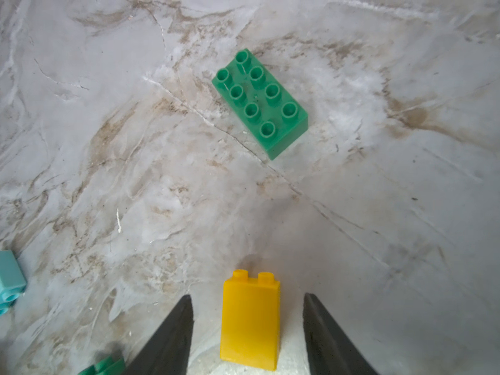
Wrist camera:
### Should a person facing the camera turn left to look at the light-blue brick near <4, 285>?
No.

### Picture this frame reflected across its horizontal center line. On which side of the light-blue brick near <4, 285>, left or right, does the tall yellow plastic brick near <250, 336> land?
Right.

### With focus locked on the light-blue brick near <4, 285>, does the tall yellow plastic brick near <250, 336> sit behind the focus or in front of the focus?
In front of the focus.

